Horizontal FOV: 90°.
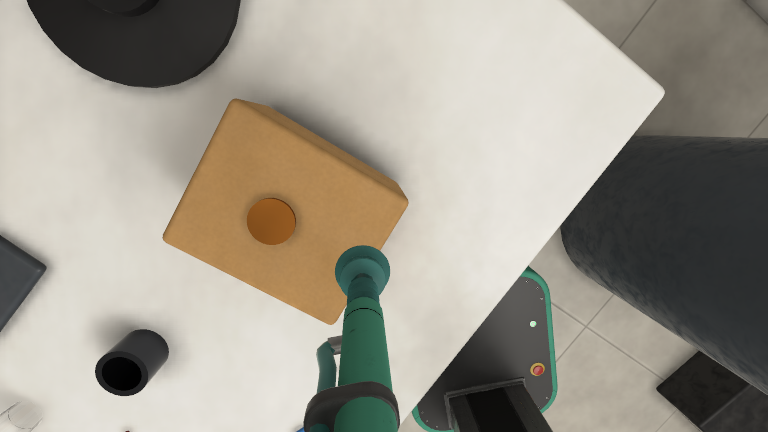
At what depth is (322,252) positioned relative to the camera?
43.5 centimetres

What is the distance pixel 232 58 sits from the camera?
513 mm

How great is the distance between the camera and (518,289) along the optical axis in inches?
46.58

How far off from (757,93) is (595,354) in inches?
43.83

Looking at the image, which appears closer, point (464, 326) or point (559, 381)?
point (464, 326)

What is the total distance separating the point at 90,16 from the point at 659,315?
4.341 ft

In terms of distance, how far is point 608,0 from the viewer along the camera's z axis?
1257 mm

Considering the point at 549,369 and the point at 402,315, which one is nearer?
the point at 402,315

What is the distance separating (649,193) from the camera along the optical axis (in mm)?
1026

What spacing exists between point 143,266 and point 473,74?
555 mm

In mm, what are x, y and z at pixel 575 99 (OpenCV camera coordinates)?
(275, -167, 551)

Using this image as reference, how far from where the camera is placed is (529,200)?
0.581 meters

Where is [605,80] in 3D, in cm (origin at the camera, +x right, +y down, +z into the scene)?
(31.6, -19.3, 54.8)

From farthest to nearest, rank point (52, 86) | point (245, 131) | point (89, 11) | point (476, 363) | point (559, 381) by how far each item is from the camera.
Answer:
point (559, 381) → point (476, 363) → point (52, 86) → point (89, 11) → point (245, 131)

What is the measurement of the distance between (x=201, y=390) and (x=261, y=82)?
0.491 metres

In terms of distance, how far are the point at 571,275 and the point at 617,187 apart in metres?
0.447

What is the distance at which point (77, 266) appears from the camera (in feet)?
1.850

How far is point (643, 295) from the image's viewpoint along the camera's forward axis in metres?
1.042

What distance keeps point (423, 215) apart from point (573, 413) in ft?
4.982

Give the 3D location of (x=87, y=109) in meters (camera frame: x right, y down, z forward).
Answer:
(-0.400, -0.144, 0.517)

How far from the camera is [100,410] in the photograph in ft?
2.029

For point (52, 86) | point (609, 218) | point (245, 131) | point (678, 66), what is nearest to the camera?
point (245, 131)

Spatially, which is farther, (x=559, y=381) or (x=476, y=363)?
(x=559, y=381)
